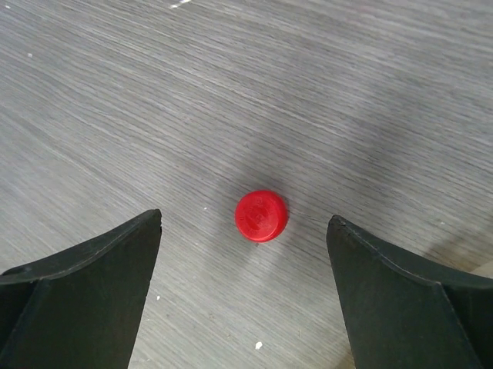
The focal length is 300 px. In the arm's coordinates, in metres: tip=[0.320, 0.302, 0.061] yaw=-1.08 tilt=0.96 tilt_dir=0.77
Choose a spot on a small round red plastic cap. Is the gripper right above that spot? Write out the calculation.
Small round red plastic cap: pixel (260, 214)
Going straight down, the gripper lands at: (262, 216)
Error right in the image ≈ -0.001 m
Error up in the image ≈ 0.000 m
Image right, in the arm's axes = (cos(yaw), sin(yaw)) = (cos(-1.08), sin(-1.08)) = (0.471, -0.882)
Image up, in the arm's axes = (-sin(yaw), cos(yaw)) = (0.882, 0.471)
Move = error right · image right + error up · image up = -0.001 · (0.471, -0.882) + 0.000 · (0.882, 0.471) = (0.000, 0.001) m
Goal = tip + move = (0.320, 0.302) + (0.000, 0.001) = (0.320, 0.303) m
Distance to move = √(0.000² + 0.001²) = 0.001 m
Lined up (within 0.02 m)? 0.001 < 0.02, so yes
